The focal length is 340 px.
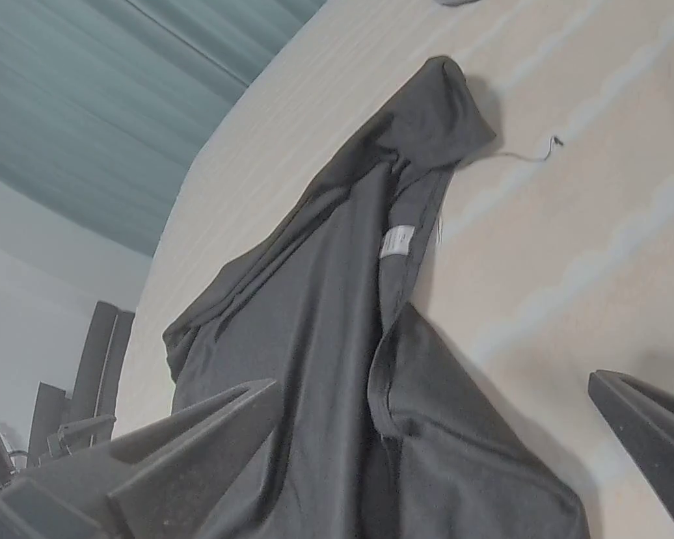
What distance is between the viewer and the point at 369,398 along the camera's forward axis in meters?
0.184

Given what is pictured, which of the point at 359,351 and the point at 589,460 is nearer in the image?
the point at 589,460

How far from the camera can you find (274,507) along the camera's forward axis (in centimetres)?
24.1

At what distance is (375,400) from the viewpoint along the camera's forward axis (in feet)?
0.596

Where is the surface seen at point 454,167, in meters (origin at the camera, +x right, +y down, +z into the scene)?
(0.080, -0.070, 0.217)

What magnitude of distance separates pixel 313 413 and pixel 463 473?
0.121 meters

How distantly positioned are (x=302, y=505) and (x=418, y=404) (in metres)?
0.128

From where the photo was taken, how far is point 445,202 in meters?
0.213

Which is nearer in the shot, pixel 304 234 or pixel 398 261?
pixel 398 261

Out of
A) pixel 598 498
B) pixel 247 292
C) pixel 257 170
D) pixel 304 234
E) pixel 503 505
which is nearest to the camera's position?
pixel 598 498

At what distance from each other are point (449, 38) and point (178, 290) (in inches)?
26.79

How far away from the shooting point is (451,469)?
0.147 m

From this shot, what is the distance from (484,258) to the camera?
17.6 cm

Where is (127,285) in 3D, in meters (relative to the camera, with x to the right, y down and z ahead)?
(-1.552, 0.157, 2.411)

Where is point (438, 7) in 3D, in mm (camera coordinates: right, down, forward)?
(111, -327, 330)

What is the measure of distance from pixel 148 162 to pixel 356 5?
5.792 ft

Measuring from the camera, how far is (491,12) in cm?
24.5

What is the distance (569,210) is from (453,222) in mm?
74

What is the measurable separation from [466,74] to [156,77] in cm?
182.3

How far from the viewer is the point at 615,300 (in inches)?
4.46

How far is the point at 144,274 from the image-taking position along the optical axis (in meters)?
2.537

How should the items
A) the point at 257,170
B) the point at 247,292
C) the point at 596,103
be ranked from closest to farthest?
the point at 596,103, the point at 247,292, the point at 257,170

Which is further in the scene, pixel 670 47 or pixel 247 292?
pixel 247 292
